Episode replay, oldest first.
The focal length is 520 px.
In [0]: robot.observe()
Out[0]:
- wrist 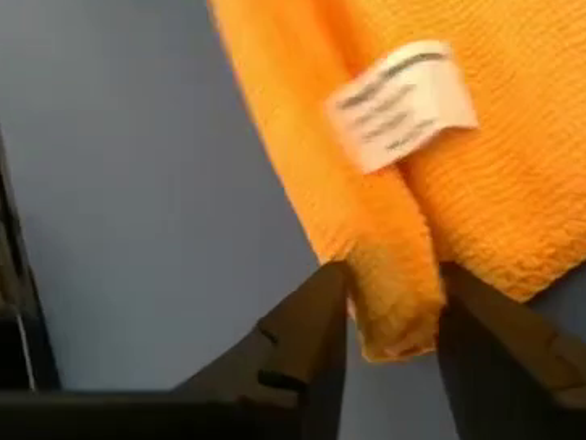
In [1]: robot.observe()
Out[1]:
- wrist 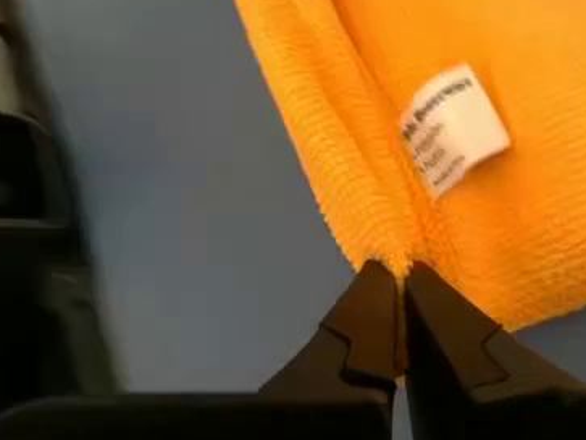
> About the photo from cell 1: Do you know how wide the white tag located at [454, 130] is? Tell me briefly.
Around 0.9 inches across.
